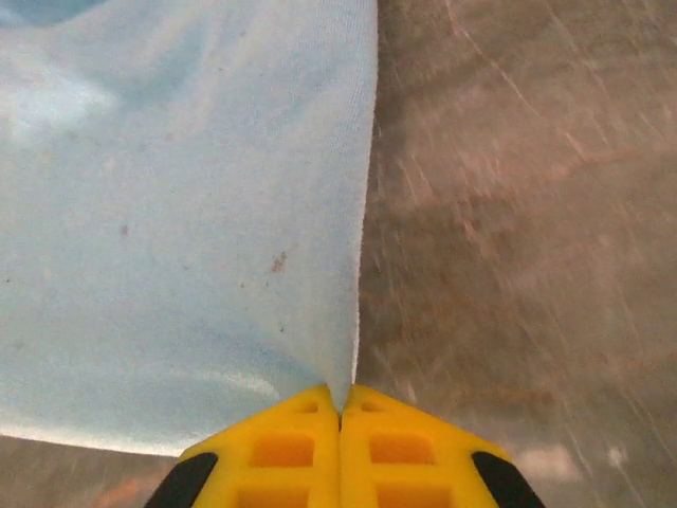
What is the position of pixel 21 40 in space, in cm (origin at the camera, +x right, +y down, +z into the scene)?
(-11.8, -7.7, 15.1)

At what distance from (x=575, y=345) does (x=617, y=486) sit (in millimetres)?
38

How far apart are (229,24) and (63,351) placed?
0.420 feet

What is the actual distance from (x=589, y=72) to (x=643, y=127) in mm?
19

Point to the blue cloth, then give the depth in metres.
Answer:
(180, 234), 0.136 metres

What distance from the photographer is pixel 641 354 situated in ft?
0.335

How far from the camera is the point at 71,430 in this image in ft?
0.493

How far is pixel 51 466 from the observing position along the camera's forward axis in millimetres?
156

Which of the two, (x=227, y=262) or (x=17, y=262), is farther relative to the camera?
(x=17, y=262)

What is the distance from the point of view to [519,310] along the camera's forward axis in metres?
0.109

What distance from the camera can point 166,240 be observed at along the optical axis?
0.138 meters

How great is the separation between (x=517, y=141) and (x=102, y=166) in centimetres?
13.6

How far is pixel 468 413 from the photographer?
11.4 cm

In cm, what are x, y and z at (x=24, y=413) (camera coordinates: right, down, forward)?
(-11.9, 6.1, 15.3)

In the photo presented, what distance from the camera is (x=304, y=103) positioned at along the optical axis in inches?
4.79

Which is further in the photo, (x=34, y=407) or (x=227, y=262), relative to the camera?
(x=34, y=407)

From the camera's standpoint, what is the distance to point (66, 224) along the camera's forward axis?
0.148 m
